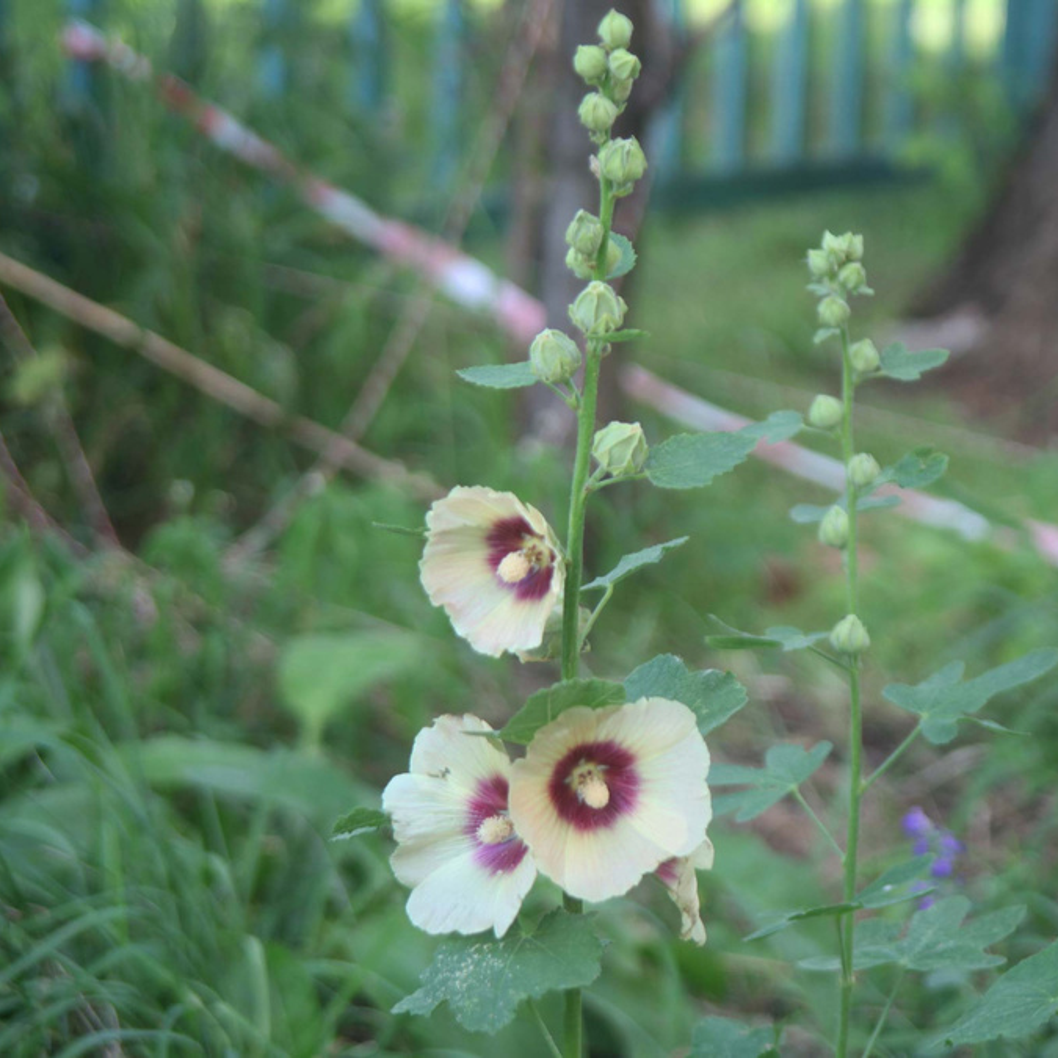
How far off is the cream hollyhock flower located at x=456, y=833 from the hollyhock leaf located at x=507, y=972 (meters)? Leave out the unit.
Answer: 0.07
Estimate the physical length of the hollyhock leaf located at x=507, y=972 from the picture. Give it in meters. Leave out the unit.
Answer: 0.09
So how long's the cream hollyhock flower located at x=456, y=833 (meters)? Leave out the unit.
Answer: 0.09
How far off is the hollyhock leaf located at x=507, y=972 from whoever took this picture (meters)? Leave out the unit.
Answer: 0.88
